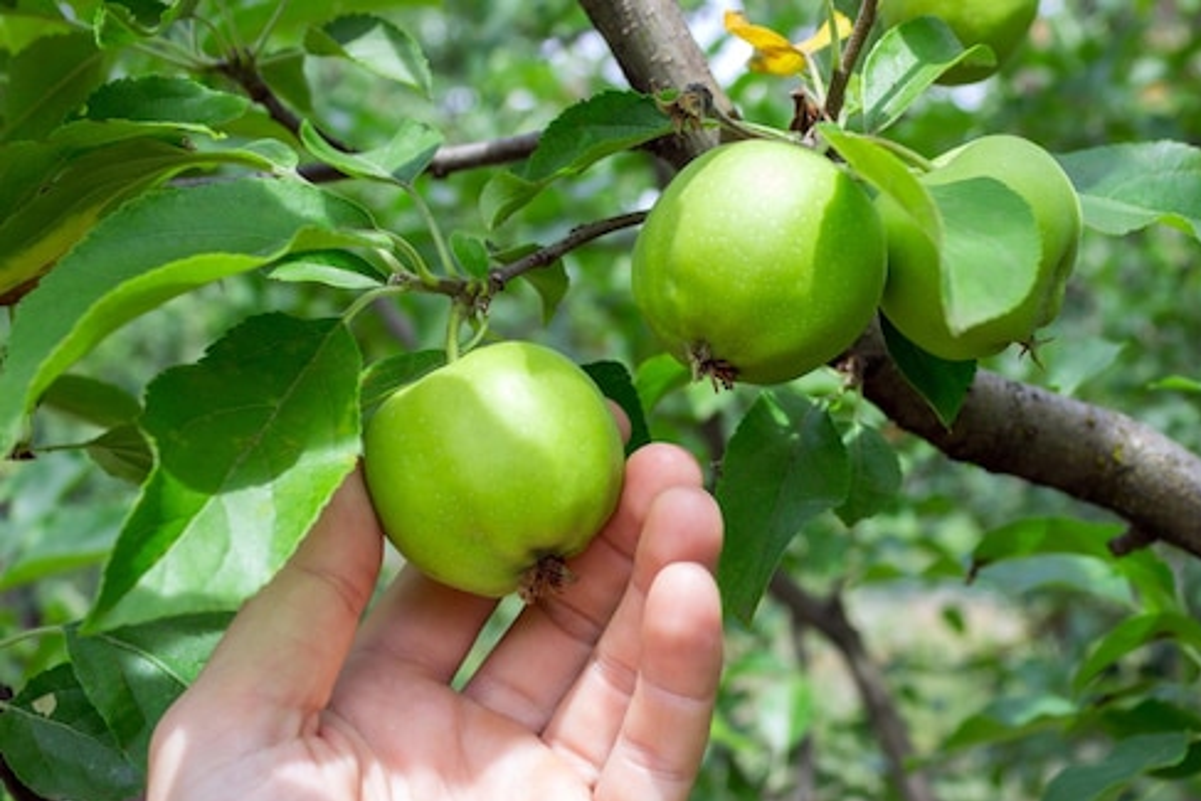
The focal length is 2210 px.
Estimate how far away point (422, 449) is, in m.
0.481
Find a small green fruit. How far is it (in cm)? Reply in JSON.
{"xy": [494, 469], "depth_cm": 47.8}
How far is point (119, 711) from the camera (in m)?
0.529
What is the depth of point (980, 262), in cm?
44.0
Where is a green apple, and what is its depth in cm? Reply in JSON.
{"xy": [760, 262], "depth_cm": 47.1}
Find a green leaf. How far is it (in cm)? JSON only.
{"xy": [235, 469], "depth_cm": 45.4}
